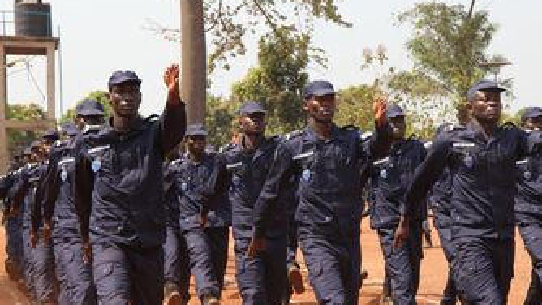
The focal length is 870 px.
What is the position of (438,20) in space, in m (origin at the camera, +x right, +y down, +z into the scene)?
(8.07, -6.38, 41.23)

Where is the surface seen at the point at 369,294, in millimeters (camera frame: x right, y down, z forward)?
(1426, 2066, 12524)

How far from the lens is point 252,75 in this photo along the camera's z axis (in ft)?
142

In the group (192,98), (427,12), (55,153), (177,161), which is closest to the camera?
(55,153)

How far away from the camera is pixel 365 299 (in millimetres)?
12094

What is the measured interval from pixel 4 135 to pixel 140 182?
38.4m

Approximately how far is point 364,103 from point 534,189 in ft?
105

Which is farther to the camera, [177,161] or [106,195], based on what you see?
[177,161]

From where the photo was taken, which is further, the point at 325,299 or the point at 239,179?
the point at 239,179

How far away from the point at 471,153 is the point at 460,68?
35.6 m

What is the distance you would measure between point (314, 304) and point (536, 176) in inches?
180

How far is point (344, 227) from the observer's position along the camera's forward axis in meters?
6.36

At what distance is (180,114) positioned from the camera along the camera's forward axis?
5.71 meters

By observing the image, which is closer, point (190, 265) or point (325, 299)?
point (325, 299)

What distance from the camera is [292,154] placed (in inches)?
258

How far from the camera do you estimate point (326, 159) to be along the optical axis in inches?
254

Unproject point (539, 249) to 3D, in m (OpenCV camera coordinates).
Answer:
(2.52, 0.91, 7.96)

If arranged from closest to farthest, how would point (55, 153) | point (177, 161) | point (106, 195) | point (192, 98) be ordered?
point (106, 195), point (55, 153), point (177, 161), point (192, 98)

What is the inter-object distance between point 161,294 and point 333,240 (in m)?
1.29

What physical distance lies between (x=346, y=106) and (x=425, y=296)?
3080 centimetres

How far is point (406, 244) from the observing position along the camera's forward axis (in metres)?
8.31

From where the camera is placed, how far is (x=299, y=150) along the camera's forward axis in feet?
21.4

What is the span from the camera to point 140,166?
19.5 feet
